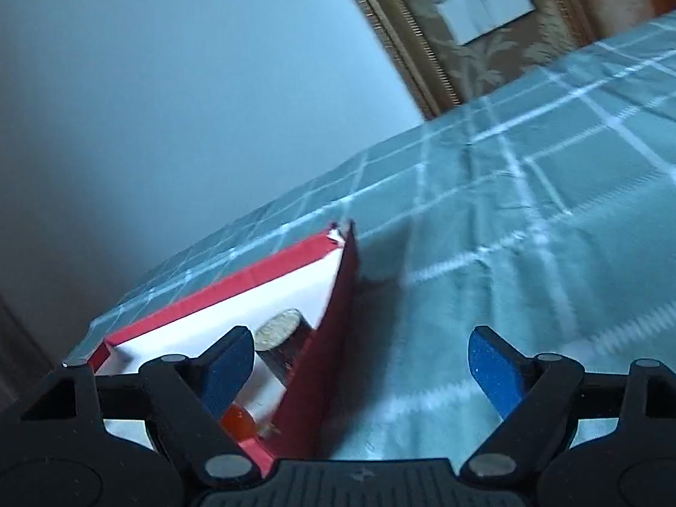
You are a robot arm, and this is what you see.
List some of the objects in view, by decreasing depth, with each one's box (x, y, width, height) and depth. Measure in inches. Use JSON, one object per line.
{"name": "red and white box", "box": [89, 226, 269, 249], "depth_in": 13.4}
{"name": "dark cylindrical object", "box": [254, 309, 58, 75], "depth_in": 8.9}

